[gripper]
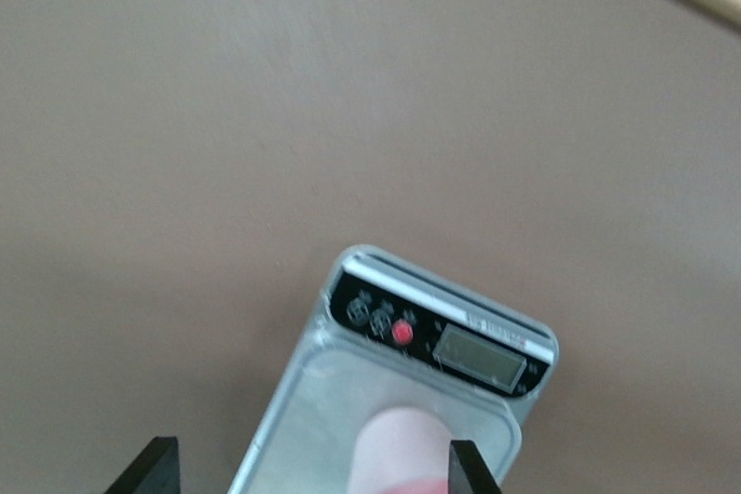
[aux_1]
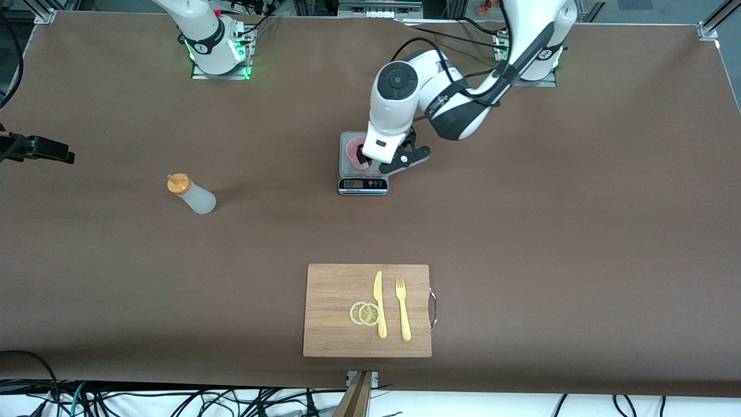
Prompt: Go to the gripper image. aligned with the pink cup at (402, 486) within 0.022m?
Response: No.

